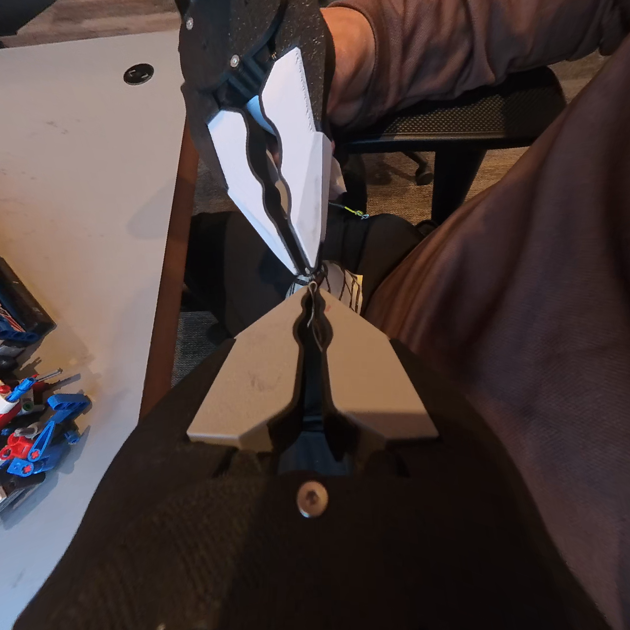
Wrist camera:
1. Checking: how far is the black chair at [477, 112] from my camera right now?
24.4 cm
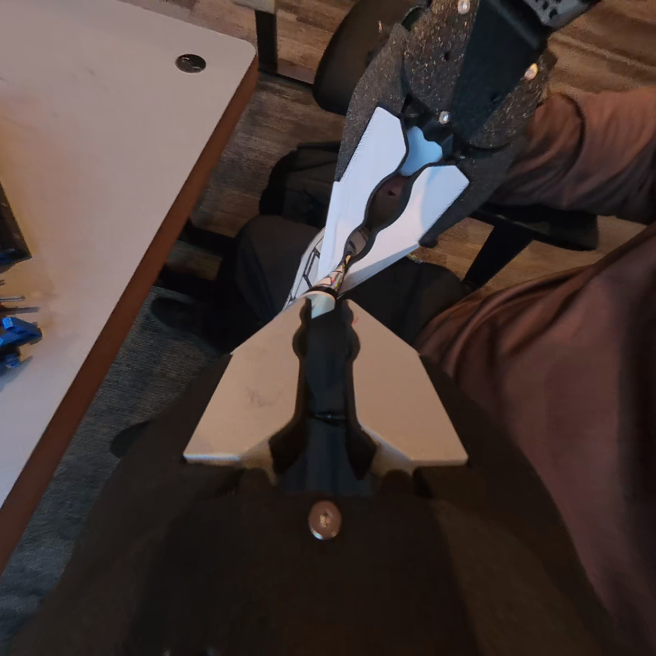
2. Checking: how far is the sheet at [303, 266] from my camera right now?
22.1 cm
